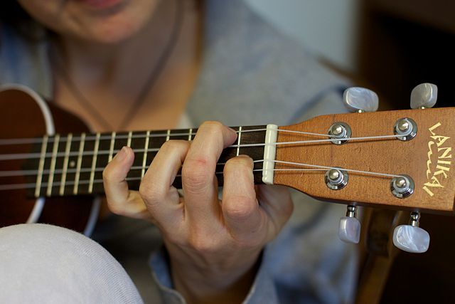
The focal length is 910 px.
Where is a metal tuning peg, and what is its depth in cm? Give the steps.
Location: (411, 236)
Opposite edges: (411, 212), (416, 253)
Size in pixels = sqrt((416 - 411)**2 + (253 - 212)**2) = 41 px
Physical size ~ 2.2 cm
Depth = focal length * physical size / size in pixels = 910 * 2.2 / 41 = 48.8 cm
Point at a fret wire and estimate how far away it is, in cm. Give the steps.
Location: (41, 166)
Opposite edges: (36, 196), (45, 135)
Size in pixels = sqrt((45 - 36)**2 + (196 - 135)**2) = 62 px
Physical size ~ 4.7 cm
Depth = focal length * physical size / size in pixels = 910 * 4.7 / 62 = 69.0 cm
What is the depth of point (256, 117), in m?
0.725
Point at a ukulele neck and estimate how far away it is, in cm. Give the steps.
Location: (99, 149)
Opposite edges: (24, 168), (263, 142)
Size in pixels = sqrt((263 - 24)**2 + (168 - 142)**2) = 240 px
Physical size ~ 17.1 cm
Depth = focal length * physical size / size in pixels = 910 * 17.1 / 240 = 64.8 cm
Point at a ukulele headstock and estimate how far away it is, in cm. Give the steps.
Location: (375, 160)
Opposite edges: (276, 153), (451, 167)
Size in pixels = sqrt((451 - 276)**2 + (167 - 153)**2) = 176 px
Physical size ~ 9.7 cm
Depth = focal length * physical size / size in pixels = 910 * 9.7 / 176 = 50.2 cm
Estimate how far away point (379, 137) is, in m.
0.505
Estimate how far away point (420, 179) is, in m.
0.488
